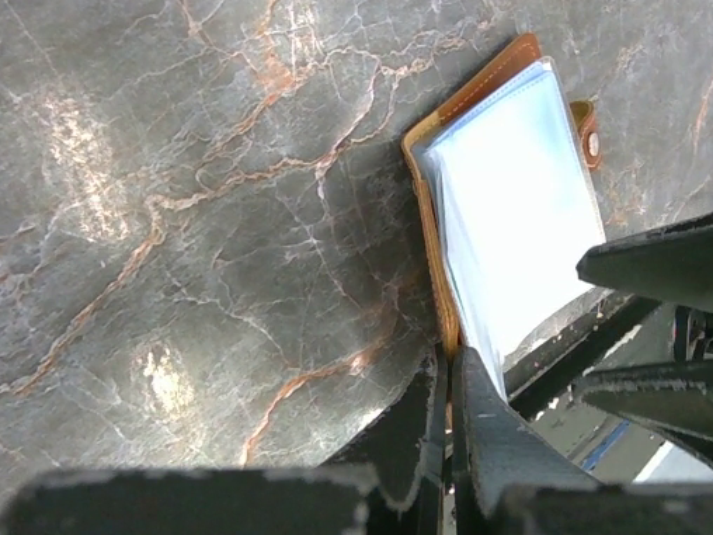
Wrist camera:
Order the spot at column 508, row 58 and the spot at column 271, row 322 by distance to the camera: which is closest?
The spot at column 271, row 322 is closer to the camera.
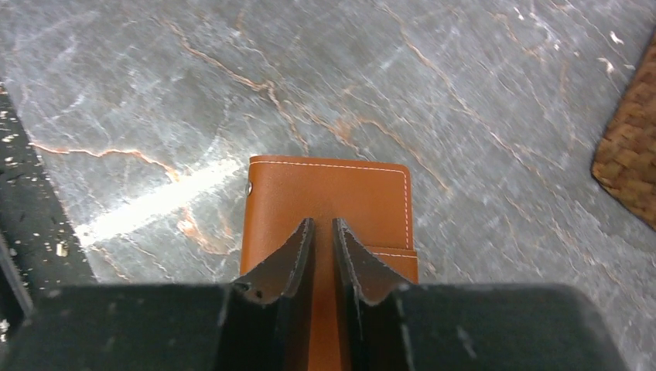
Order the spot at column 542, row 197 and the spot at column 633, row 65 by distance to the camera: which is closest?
The spot at column 542, row 197 is closer to the camera.
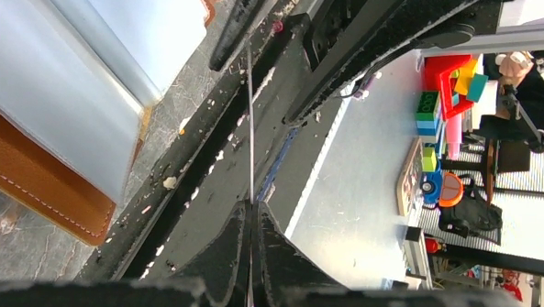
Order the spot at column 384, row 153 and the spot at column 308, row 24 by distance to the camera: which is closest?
The spot at column 308, row 24 is closer to the camera.
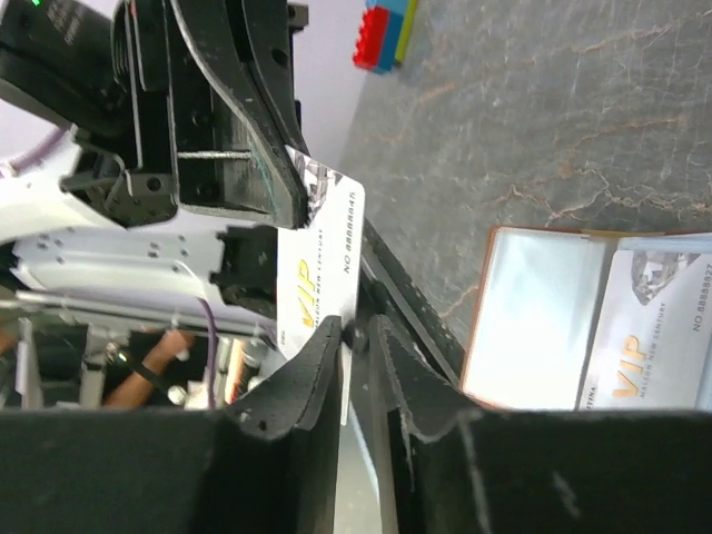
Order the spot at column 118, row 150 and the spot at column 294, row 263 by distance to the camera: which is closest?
The spot at column 294, row 263 is closer to the camera.
